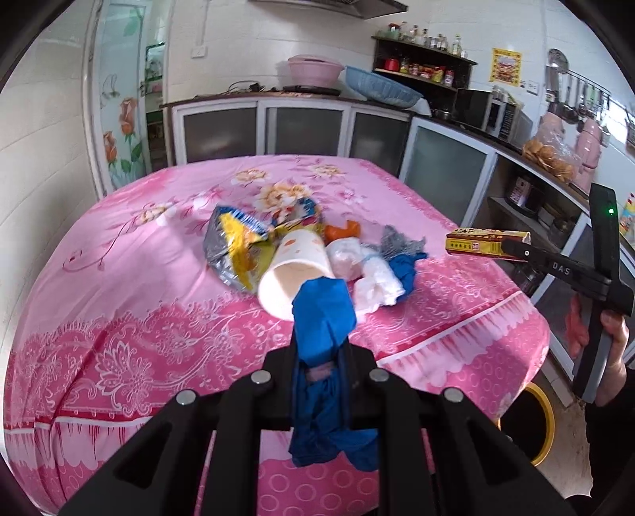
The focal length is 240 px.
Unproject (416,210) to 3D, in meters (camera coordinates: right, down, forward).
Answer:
(0.217, -0.132, 0.493)

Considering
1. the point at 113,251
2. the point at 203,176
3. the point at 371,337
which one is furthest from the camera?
the point at 203,176

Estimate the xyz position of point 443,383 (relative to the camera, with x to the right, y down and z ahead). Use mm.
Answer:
(123, 109, 196)

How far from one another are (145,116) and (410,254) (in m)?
2.501

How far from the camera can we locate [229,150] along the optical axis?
1061mm

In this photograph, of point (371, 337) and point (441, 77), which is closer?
point (371, 337)

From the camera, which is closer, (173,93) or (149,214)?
(149,214)

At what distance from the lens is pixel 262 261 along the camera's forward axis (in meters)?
0.278

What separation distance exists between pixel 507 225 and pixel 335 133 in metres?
1.267

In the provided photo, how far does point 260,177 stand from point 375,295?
41.5 cm

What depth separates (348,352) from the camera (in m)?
0.086

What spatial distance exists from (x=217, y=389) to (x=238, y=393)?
14.1 centimetres

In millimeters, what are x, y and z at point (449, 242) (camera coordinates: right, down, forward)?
(185, -39, 307)

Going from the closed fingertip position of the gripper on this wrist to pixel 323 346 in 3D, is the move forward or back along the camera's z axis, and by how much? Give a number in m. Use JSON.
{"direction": "back", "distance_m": 0.040}

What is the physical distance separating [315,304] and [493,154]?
4.087 feet

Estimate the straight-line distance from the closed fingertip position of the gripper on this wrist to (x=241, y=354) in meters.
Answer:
0.110

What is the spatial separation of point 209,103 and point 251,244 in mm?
1024

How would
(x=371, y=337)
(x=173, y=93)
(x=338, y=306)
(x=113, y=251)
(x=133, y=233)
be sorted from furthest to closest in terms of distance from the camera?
(x=173, y=93) > (x=133, y=233) > (x=113, y=251) > (x=371, y=337) > (x=338, y=306)

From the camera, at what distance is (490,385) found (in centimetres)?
19.4

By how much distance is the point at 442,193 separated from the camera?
4.036ft

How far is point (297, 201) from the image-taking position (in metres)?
0.339

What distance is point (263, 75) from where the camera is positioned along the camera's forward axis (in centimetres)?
123.1

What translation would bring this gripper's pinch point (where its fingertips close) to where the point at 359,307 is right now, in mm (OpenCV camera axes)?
(43, 1, 109)

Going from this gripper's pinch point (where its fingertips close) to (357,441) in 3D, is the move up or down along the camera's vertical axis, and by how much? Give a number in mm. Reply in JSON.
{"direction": "down", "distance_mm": 33}

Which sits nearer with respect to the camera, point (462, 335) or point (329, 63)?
point (462, 335)

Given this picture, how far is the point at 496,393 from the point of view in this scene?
0.186m

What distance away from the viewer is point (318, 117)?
3.613 ft
